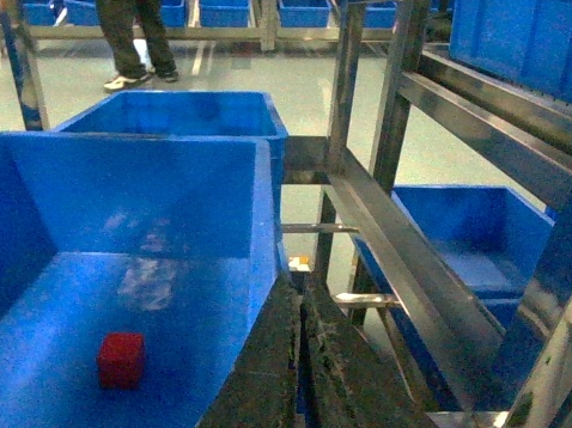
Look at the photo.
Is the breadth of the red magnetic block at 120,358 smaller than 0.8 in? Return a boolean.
false
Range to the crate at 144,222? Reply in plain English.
25.0 in from the camera.
